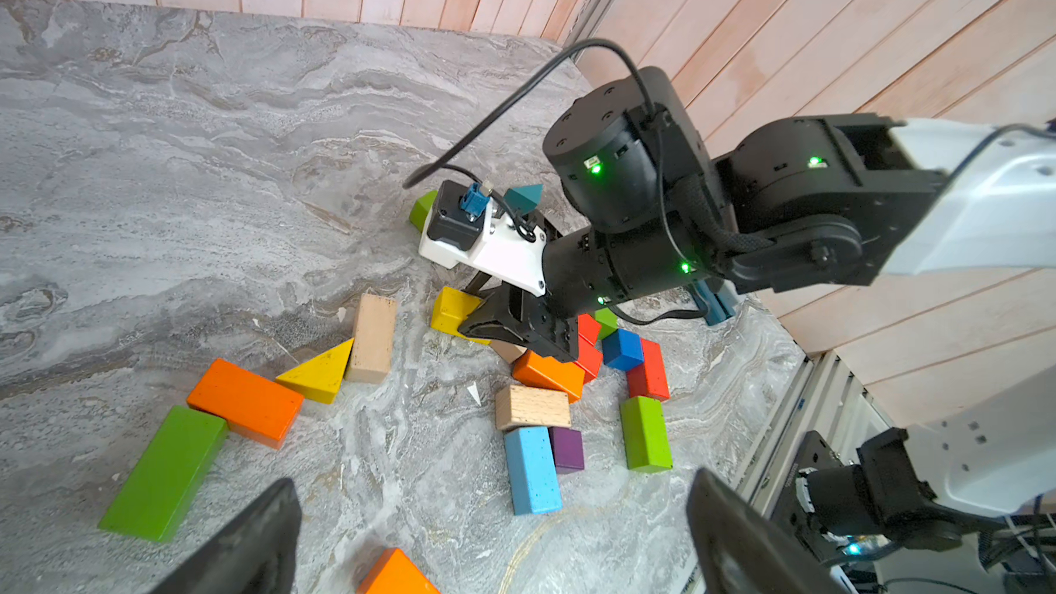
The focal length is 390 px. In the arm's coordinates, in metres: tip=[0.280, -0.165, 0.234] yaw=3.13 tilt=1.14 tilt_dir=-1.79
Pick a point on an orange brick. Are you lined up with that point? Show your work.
Orange brick: at (259, 407)
Going straight down, the gripper lands at: (357, 542)
Offset right in the picture ≈ -0.077 m
Offset up in the picture ≈ 0.063 m
Picture right, in the arm's axes = (cos(yaw), sin(yaw)) = (cos(3.13), sin(3.13)) = (-1.000, 0.012)
Picture up, in the arm's axes = (-sin(yaw), cos(yaw)) = (-0.012, -1.000)
Move = offset right × picture right + offset up × picture up = -0.077 × (-1.000, 0.012) + 0.063 × (-0.012, -1.000) = (0.076, -0.064) m
New position = tip + move = (0.280, -0.165) + (0.076, -0.064) = (0.356, -0.229) m
Length of the move = √(0.076² + (-0.064)²) = 0.099 m
Lined up (within 0.02 m)? 0.099 ≥ 0.02, so no
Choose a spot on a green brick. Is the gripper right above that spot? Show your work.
Green brick: at (147, 512)
Going straight down, the gripper lands at: (357, 542)
Offset right in the picture ≈ -0.113 m
Offset up in the picture ≈ 0.009 m
Picture right, in the arm's axes = (cos(yaw), sin(yaw)) = (cos(3.13), sin(3.13)) = (-1.000, 0.012)
Picture up, in the arm's axes = (-sin(yaw), cos(yaw)) = (-0.012, -1.000)
Move = offset right × picture right + offset up × picture up = -0.113 × (-1.000, 0.012) + 0.009 × (-0.012, -1.000) = (0.113, -0.010) m
New position = tip + move = (0.280, -0.165) + (0.113, -0.010) = (0.393, -0.175) m
Length of the move = √(0.113² + (-0.010)²) = 0.113 m
Lined up (within 0.02 m)? 0.113 ≥ 0.02, so no
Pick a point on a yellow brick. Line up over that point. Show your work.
Yellow brick: at (314, 378)
Going straight down, the gripper lands at: (357, 542)
Offset right in the picture ≈ -0.050 m
Offset up in the picture ≈ 0.085 m
Picture right, in the arm's axes = (cos(yaw), sin(yaw)) = (cos(3.13), sin(3.13)) = (-1.000, 0.012)
Picture up, in the arm's axes = (-sin(yaw), cos(yaw)) = (-0.012, -1.000)
Move = offset right × picture right + offset up × picture up = -0.050 × (-1.000, 0.012) + 0.085 × (-0.012, -1.000) = (0.049, -0.086) m
New position = tip + move = (0.280, -0.165) + (0.049, -0.086) = (0.329, -0.251) m
Length of the move = √(0.049² + (-0.086)²) = 0.099 m
Already lined up (within 0.02 m)? 0.099 ≥ 0.02, so no
